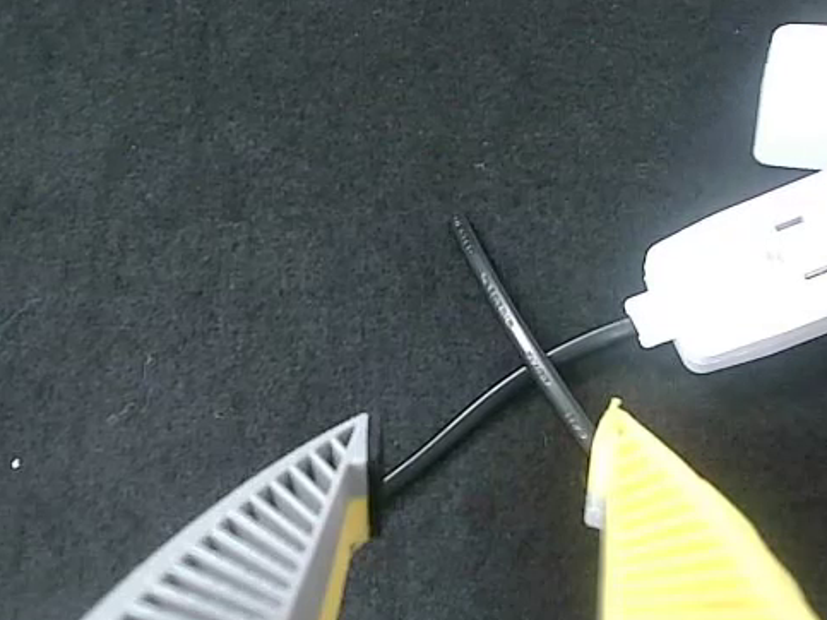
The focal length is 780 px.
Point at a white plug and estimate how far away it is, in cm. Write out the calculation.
Position in the image: (814, 257)
Endpoints: (743, 202), (799, 342)
Span in pixels = √((799 - 743)² + (342 - 202)²) = 151 px
Actual span ≈ 3.1 cm
Depth = focal length × actual span / span in pixels = 780 × 3.1 / 151 = 16.0 cm
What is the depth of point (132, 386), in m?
0.193
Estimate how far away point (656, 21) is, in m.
0.211
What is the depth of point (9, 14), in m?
0.250
